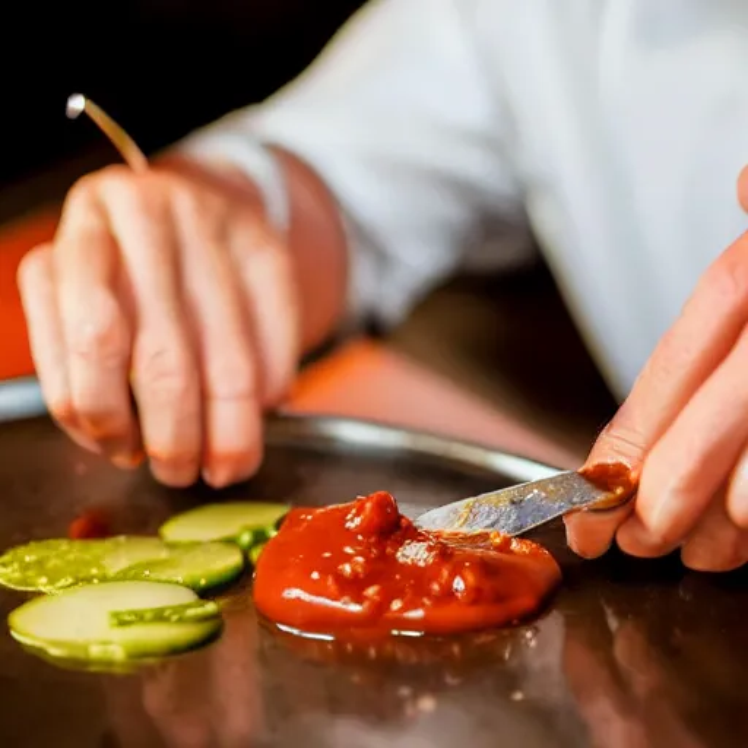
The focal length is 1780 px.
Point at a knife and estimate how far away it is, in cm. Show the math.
Position in the image: (526, 506)
Edges: (415, 523), (631, 485)
Apparent size = √((631 − 415)² + (523 − 485)²) = 219 px
True size ≈ 6.2 cm
Depth = focal length × true size ÷ apparent size = 1780 × 6.2 ÷ 219 = 50.4 cm
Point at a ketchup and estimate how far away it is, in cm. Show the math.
Position in the image: (395, 573)
Edges: (257, 567), (558, 582)
Apparent size = √((558 − 257)² + (582 − 567)²) = 301 px
True size ≈ 8.1 cm
Depth = focal length × true size ÷ apparent size = 1780 × 8.1 ÷ 301 = 47.9 cm
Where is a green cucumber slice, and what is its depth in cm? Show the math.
Position in the image: (95, 628)
Edges: (9, 624), (221, 623)
Apparent size = √((221 − 9)² + (624 − 623)²) = 212 px
True size ≈ 5.6 cm
Depth = focal length × true size ÷ apparent size = 1780 × 5.6 ÷ 212 = 47.0 cm
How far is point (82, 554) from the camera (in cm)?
51.7
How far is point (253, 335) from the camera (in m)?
0.597
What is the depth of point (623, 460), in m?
0.491
